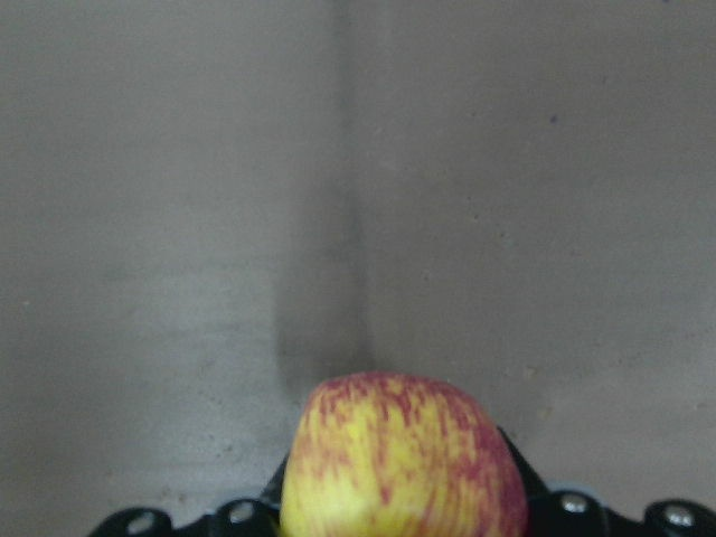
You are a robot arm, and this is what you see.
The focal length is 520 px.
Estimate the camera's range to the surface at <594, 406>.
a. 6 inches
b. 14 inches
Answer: a
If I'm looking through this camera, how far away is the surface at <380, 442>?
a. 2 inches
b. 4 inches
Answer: b
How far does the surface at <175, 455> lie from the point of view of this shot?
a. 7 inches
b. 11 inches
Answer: a
